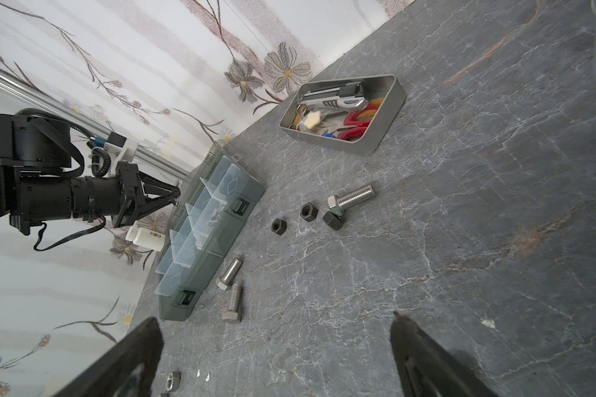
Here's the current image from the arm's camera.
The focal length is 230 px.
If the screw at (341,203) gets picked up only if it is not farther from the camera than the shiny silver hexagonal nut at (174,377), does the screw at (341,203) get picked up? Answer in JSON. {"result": "yes"}
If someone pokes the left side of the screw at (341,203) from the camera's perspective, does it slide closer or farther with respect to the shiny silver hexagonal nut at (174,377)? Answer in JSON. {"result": "farther"}
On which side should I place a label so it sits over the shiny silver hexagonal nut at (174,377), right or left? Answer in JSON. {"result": "left"}
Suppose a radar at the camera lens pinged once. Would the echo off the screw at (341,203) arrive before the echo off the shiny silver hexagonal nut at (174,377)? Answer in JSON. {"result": "yes"}
